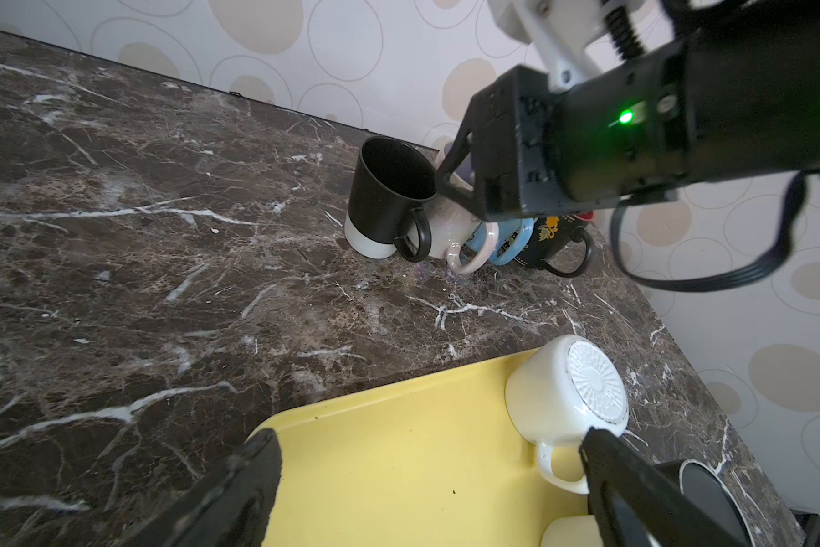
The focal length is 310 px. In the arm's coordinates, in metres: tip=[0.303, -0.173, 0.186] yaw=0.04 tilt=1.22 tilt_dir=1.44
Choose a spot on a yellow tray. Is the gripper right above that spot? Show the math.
Yellow tray: pixel (378, 473)
Where the gripper would land: (318, 513)
Gap right in the image ≈ 0.041 m
Gap up in the image ≈ 0.025 m
Image right, in the arm's axes = (cos(yaw), sin(yaw)) = (cos(0.04), sin(0.04)) = (0.999, 0.040)
Image up, in the arm's axes = (-sin(yaw), cos(yaw)) = (-0.040, 0.999)
Move = gap right × image right + gap up × image up = 0.041 × (0.999, 0.040) + 0.025 × (-0.040, 0.999) = (0.040, 0.027) m
Target = tip + move = (0.303, -0.173) + (0.040, 0.027) = (0.343, -0.146) m
Length of the move = √(0.040² + 0.027²) = 0.048 m
Lined up (within 0.02 m)? 0.048 ≥ 0.02, so no
